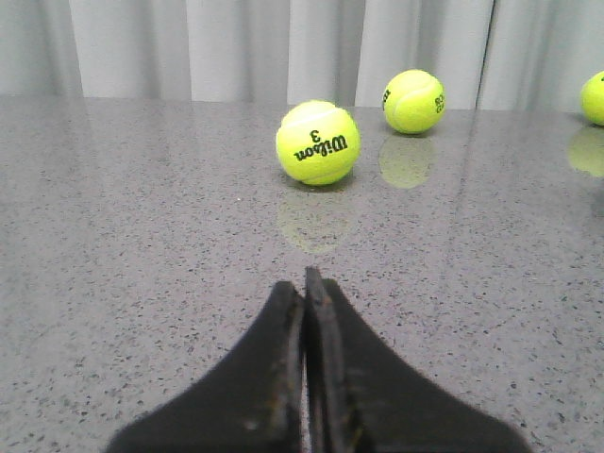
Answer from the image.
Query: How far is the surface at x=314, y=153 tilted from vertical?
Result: 11°
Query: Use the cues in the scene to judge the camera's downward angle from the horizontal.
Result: 28°
